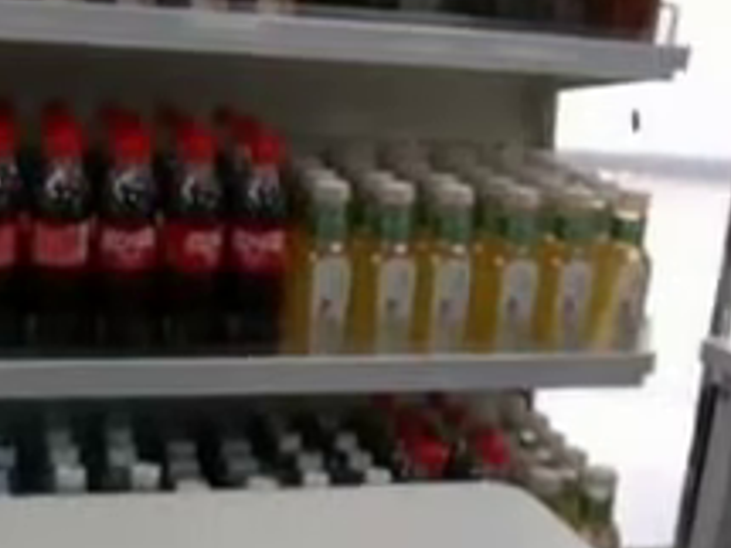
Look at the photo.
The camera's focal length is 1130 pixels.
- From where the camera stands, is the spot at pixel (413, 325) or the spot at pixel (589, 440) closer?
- The spot at pixel (413, 325)
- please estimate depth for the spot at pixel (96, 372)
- 1.15 m
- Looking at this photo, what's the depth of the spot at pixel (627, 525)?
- 2.05 m
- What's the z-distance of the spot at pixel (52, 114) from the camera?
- 1.30 m
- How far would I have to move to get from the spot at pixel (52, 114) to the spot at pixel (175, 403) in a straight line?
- 0.39 m
